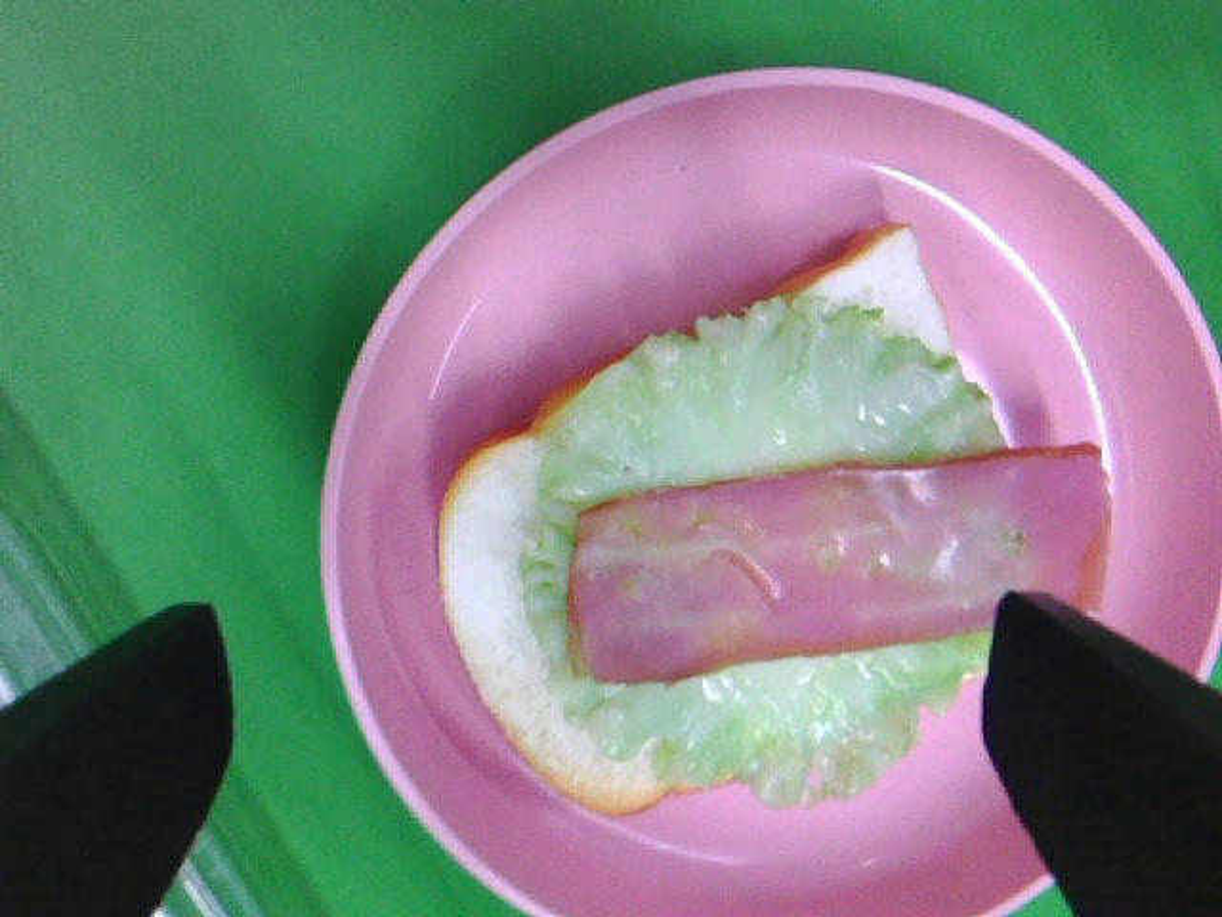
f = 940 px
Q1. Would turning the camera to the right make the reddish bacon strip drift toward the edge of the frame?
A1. no

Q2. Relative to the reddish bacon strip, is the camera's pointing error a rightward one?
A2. no

